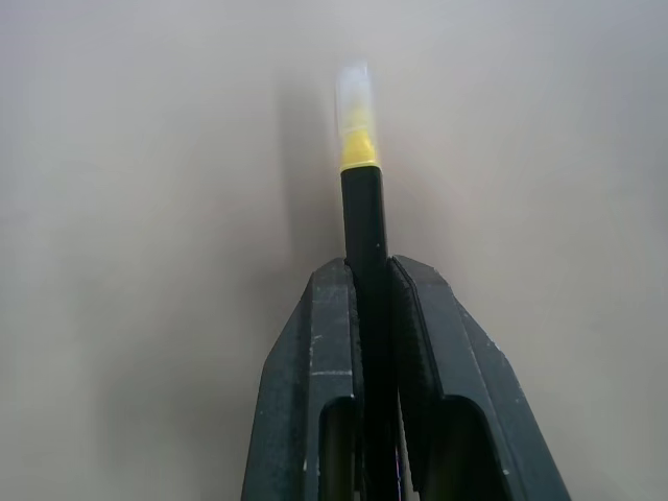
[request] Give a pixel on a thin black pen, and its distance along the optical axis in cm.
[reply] column 364, row 223, 9.6 cm
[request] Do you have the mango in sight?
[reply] no
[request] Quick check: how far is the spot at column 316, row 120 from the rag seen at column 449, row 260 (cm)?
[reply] I can't find the rag in this picture.
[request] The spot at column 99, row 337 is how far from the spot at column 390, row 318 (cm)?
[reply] around 6.7 cm
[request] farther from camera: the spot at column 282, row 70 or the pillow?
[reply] The camera can't see the pillow from here.
